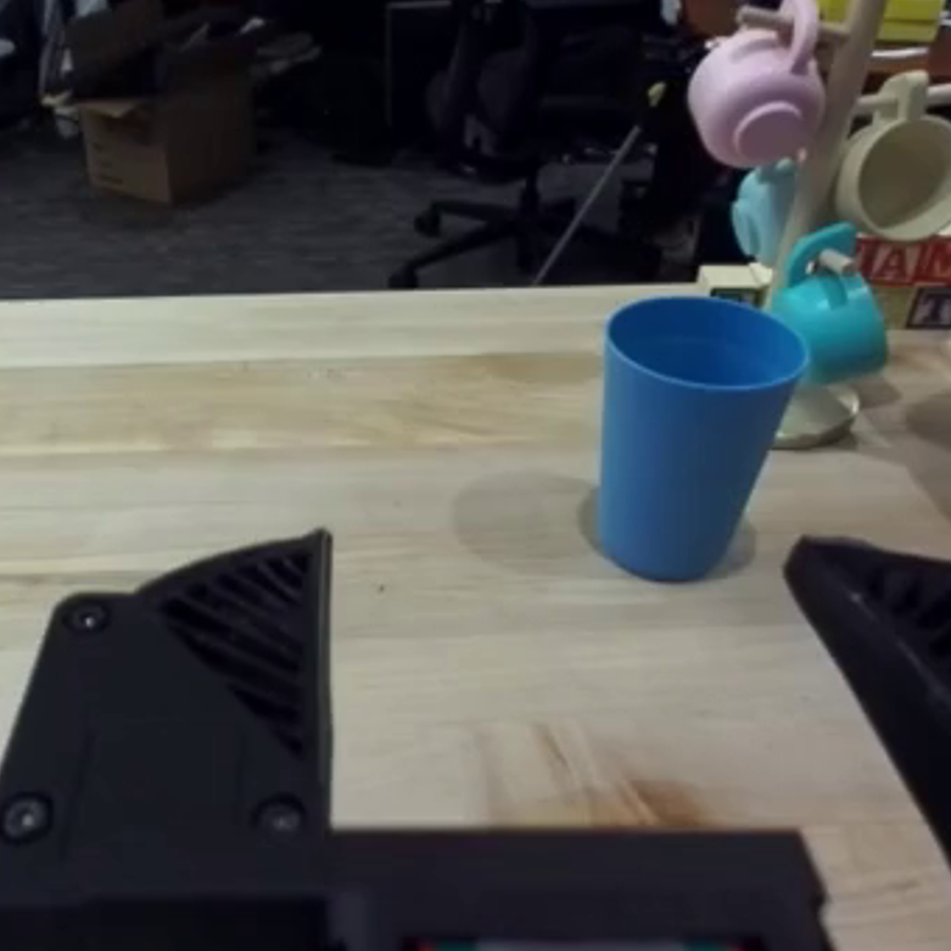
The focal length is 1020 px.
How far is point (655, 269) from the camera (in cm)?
209.7
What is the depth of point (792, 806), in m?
0.33
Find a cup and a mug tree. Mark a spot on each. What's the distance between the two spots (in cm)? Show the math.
Cup: at (689, 437), depth ~ 38.2 cm
Mug tree: at (823, 208), depth ~ 48.1 cm
Difference across the image ~ 14.8 cm
Depth difference = 48.1 - 38.2 = 9.9 cm
Straight-line distance = sqrt(difference across the image**2 + depth difference**2) = sqrt(14.8**2 + 9.9**2) = 17.8 cm
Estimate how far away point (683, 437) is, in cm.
38.2
